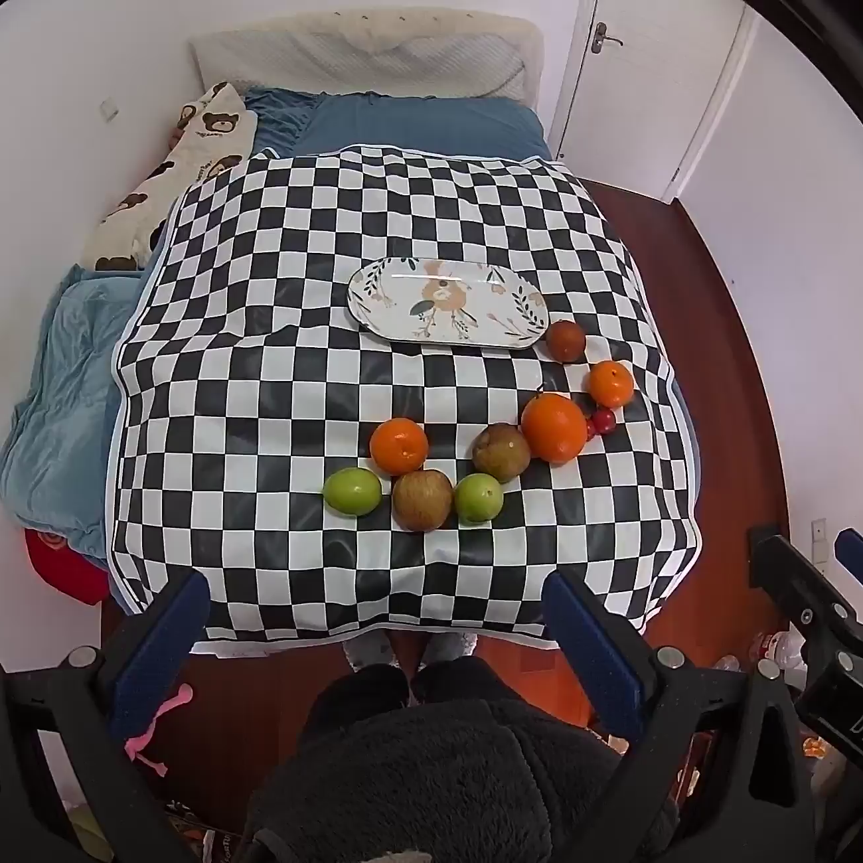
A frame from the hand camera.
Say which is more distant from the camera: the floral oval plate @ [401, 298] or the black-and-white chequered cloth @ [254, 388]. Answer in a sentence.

When the floral oval plate @ [401, 298] and the black-and-white chequered cloth @ [254, 388] are compared by camera distance, the farther is the floral oval plate.

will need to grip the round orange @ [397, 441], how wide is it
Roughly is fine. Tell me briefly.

For the round orange @ [397, 441], the width is 6 cm.

